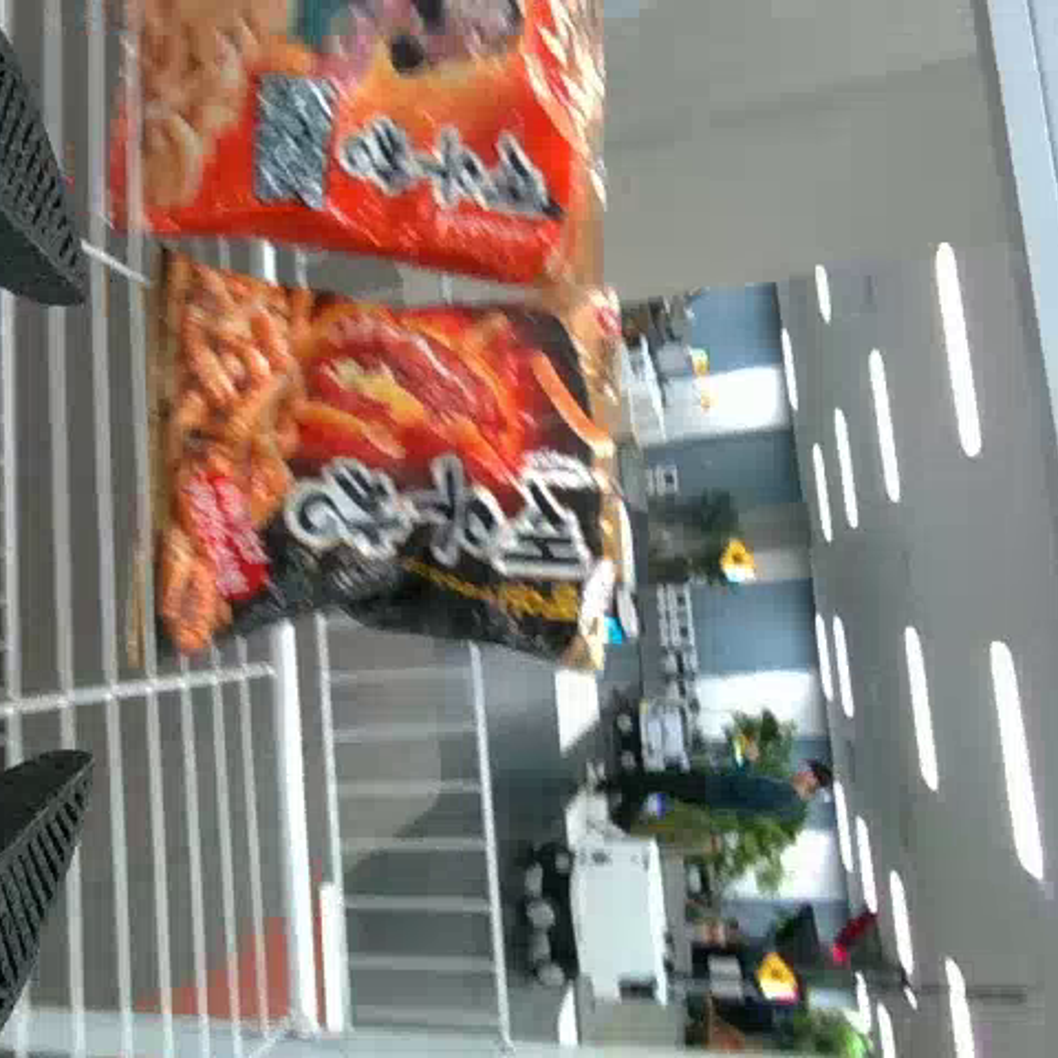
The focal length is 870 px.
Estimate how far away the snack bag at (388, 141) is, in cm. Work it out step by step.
True size ~ 19.1 cm
Opposite edges: (142, 141), (591, 141)
Apparent size = 591 - 142 = 449 px
Distance = focal length * true size / apparent size = 870 * 19.1 / 449 = 37.0 cm
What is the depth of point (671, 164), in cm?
154.8
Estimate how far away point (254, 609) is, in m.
0.353
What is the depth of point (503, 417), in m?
0.360
